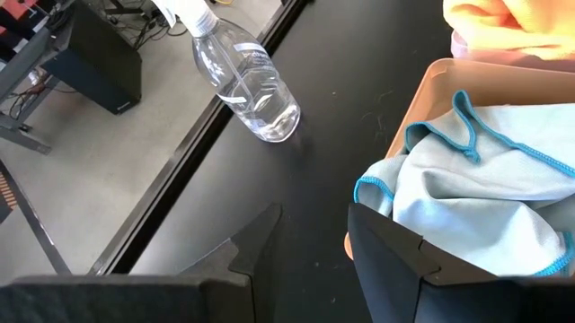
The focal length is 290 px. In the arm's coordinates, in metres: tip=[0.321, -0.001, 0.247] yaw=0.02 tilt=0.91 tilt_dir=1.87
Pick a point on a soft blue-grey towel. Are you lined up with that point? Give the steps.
Soft blue-grey towel: at (476, 189)
Where the gripper would land, going straight down: (378, 288)
Gap right in the picture ~ 0.096 m
Gap up in the picture ~ 0.062 m
Picture right, in the arm's axes = (cos(yaw), sin(yaw)) = (cos(0.02), sin(0.02)) = (1.000, 0.020)
Picture up, in the arm's axes = (-sin(yaw), cos(yaw)) = (-0.020, 1.000)
Move = gap right * picture right + gap up * picture up = 0.096 * (1.000, 0.020) + 0.062 * (-0.020, 1.000) = (0.095, 0.064) m
Goal = tip + move = (0.321, -0.001) + (0.095, 0.064) = (0.416, 0.063) m
Length of the move = sqrt(0.095**2 + 0.064**2) = 0.115 m
Lined up (within 0.02 m)? 0.115 >= 0.02, so no
